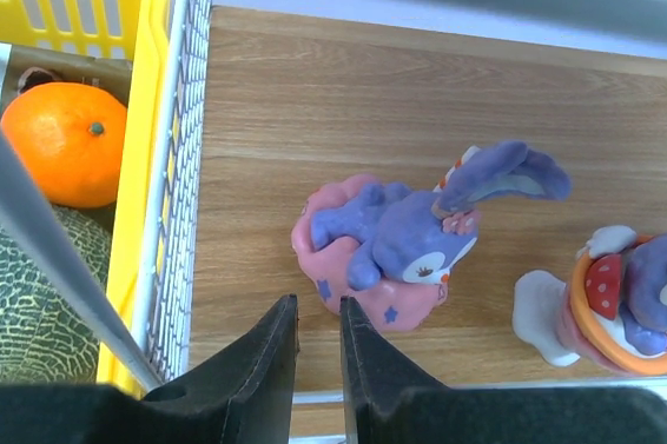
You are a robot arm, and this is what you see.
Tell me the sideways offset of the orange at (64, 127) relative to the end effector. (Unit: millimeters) 143 millimeters left
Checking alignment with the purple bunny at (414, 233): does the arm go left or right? Right
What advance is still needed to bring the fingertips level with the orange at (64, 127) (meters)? Roughly 0.130 meters
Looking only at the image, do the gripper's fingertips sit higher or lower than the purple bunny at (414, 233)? Lower
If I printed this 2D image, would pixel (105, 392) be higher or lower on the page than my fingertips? Lower
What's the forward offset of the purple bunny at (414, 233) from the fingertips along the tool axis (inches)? Roughly 0.3 inches
